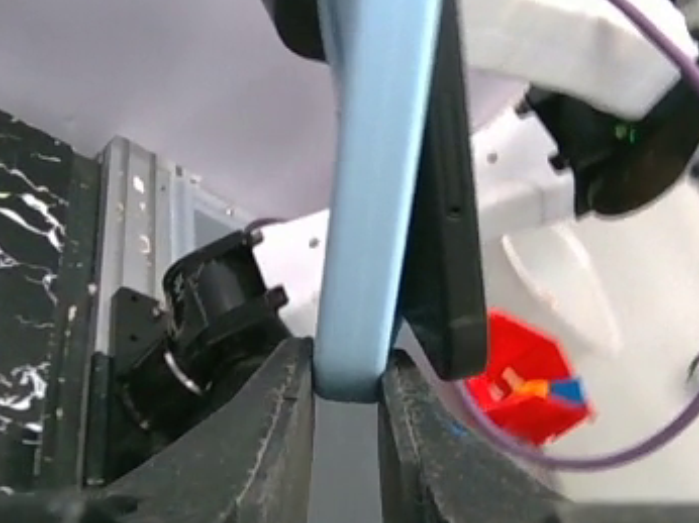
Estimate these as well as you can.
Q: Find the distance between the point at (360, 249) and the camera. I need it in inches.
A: 4.8 in
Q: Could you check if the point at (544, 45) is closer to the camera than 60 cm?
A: yes
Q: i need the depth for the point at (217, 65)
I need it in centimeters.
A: 70.3 cm
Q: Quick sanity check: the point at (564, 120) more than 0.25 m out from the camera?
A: yes
